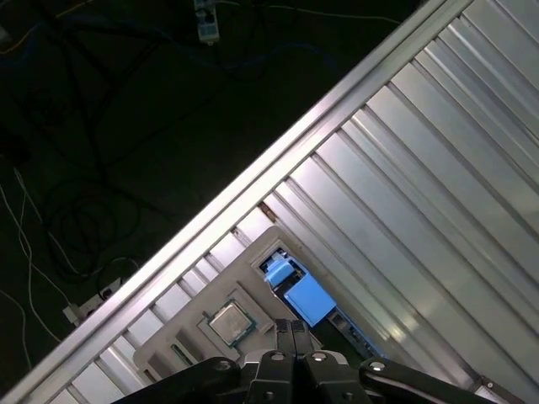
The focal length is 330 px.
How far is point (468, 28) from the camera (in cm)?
38.5
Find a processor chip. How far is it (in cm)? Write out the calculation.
Pixel: (231, 323)
Edges: (218, 311), (243, 335)
Apparent size = √((243 − 218)² + (335 − 311)²) = 35 px
Physical size ≈ 3.5 cm
Distance = focal length × physical size ÷ apparent size = 330 × 3.5 ÷ 35 = 33.0 cm
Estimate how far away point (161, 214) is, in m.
1.169
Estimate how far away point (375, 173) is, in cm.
36.9
